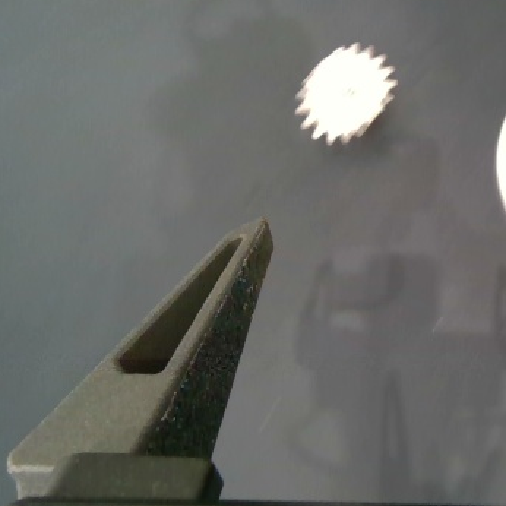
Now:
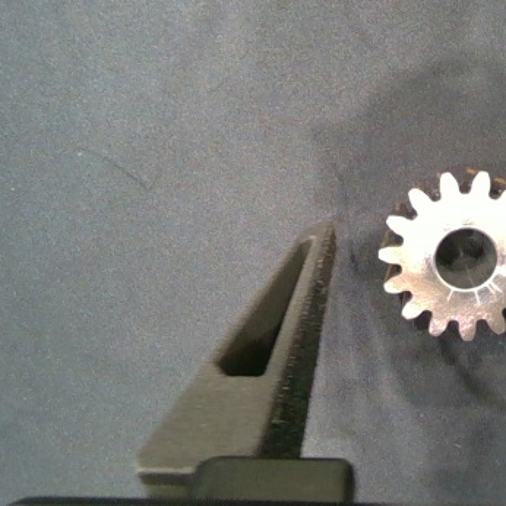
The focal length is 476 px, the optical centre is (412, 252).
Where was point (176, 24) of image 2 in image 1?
[183, 43]
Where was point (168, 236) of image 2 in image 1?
[193, 146]
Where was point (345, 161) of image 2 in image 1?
[277, 88]
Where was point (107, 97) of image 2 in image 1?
[153, 83]
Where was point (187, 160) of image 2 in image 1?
[198, 105]
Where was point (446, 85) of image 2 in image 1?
[317, 43]
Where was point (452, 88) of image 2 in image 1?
[320, 44]
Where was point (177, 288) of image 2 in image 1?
[202, 173]
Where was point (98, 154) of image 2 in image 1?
[152, 112]
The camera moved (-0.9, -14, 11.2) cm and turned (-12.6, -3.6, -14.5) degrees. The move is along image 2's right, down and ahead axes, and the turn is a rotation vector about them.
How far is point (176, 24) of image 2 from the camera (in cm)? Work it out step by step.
In image 1: (183, 43)
Lens distortion: small
With the camera's turn undone = (183, 43) rotated by (12.6, 3.6, 14.5) degrees = (268, -145)
Disparity in y = -145 − 24 = -169 px
Pixels from centre = -145 − 252 = -397 px
Depth = (focal length × move down − pixels from centre × move ahead) / disparity = (476 × (-14) − (-397) × 11.2) / (-169) = (-6664 − (-4446.4)) / (-169) = -2217.6 / (-169) = 13.1 cm
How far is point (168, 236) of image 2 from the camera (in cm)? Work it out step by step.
In image 1: (193, 146)
Lens distortion: small
With the camera's turn undone = (193, 146) rotated by (12.6, 3.6, 14.5) degrees = (259, -19)
Disparity in y = -19 − 236 = -255 px
Pixels from centre = -19 − 252 = -271 px
Depth = (focal length × move down − pixels from centre × move ahead) / disparity = (476 × (-14) − (-271) × 11.2) / (-255) = (-6664 − (-3035.2)) / (-255) = -3628.8 / (-255) = 14.2 cm
